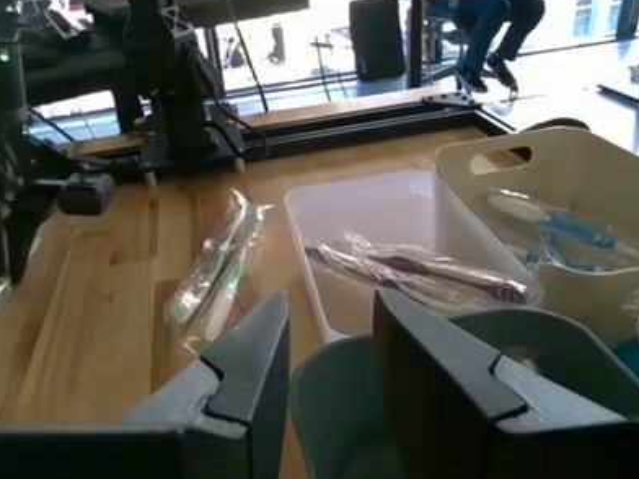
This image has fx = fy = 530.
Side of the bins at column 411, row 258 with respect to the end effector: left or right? right
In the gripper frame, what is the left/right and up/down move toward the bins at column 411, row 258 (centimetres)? 7.8 to the right and 10.9 down
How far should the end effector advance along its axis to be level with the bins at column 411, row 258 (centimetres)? 25.6
